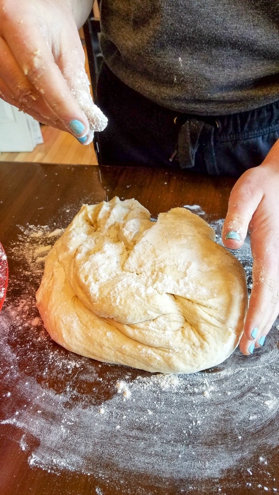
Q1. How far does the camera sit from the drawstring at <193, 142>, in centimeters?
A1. 61

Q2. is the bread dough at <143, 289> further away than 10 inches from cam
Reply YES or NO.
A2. YES

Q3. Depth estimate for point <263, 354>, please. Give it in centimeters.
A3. 48

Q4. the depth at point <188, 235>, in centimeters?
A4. 50

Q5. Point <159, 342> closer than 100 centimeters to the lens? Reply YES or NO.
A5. YES

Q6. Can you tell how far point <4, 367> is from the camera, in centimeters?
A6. 49

